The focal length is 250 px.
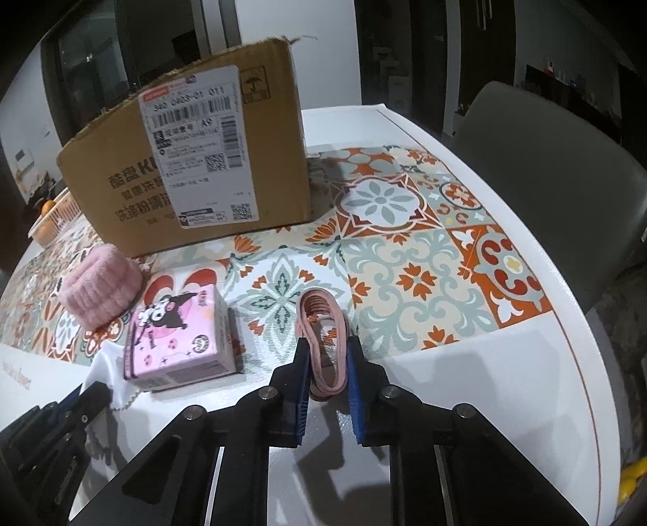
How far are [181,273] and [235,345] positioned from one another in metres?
0.092

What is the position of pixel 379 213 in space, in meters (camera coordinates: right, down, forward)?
(0.045, -0.056, 0.208)

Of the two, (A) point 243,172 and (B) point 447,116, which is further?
(B) point 447,116

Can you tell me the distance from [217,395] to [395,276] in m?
0.135

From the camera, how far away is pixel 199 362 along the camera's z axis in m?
0.110

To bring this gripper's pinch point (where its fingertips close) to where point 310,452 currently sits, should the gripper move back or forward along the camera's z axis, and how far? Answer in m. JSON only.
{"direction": "back", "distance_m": 0.029}

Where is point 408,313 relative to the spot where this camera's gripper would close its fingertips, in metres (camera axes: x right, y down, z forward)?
(0.048, -0.016, 0.016)

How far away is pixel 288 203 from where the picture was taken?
0.616 ft

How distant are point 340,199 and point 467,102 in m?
2.426

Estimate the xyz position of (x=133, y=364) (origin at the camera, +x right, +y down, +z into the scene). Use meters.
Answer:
(-0.112, 0.049, 0.106)

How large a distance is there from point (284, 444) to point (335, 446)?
2.15 inches

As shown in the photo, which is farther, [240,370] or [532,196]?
[532,196]

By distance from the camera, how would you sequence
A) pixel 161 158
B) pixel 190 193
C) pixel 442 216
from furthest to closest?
1. pixel 442 216
2. pixel 190 193
3. pixel 161 158

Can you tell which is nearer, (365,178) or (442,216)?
(442,216)

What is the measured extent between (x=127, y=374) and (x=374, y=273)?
172mm

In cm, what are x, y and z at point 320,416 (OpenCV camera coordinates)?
(-0.4, 7.0, 11.3)

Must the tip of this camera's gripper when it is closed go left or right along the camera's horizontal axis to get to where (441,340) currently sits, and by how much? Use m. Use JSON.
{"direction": "right", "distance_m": 0.065}

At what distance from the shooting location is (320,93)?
41.58 inches

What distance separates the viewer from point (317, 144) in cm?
32.8

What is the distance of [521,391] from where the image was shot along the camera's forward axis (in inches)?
3.99

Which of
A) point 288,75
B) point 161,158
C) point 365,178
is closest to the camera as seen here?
point 288,75

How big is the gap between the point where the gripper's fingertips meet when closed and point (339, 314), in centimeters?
1.9

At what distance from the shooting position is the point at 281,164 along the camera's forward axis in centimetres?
15.9

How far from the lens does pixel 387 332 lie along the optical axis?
13.9 centimetres

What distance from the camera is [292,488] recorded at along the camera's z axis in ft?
0.290

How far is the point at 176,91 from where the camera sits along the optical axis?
0.101m
